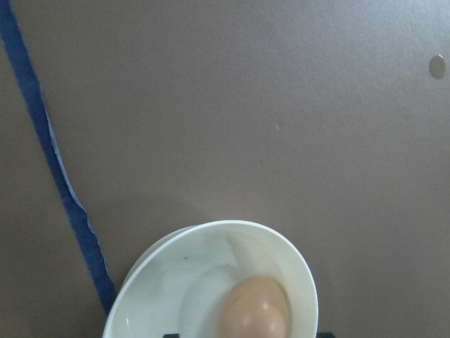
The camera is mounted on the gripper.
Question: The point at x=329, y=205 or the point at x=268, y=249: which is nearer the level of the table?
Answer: The point at x=329, y=205 is lower.

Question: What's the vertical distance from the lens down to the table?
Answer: It's 7.8 inches up.

